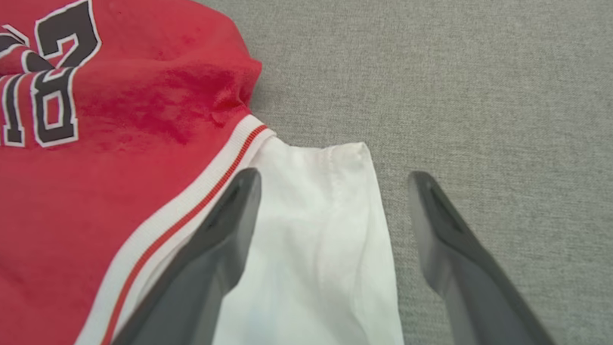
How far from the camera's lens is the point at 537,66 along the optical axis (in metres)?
0.192

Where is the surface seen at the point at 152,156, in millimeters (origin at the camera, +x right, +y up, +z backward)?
(-74, 8, -181)

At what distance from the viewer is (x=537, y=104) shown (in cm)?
17.9

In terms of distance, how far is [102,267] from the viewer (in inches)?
6.13

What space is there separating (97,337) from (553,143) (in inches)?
8.28

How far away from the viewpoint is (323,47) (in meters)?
0.215

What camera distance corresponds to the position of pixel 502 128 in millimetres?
174

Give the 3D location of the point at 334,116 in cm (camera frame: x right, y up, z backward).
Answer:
(1.5, 2.8, -18.7)

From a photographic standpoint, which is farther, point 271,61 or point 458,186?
point 271,61

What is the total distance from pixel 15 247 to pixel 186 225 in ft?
0.255

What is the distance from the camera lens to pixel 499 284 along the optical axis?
7.1 centimetres

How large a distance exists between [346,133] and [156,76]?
9.5 centimetres

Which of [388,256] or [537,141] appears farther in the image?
[537,141]

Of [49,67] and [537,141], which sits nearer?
[537,141]

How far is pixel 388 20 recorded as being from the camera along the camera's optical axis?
0.734ft

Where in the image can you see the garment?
(321, 238)

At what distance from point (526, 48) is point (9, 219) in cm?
27.8

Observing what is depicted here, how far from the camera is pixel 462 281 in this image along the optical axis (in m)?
0.074
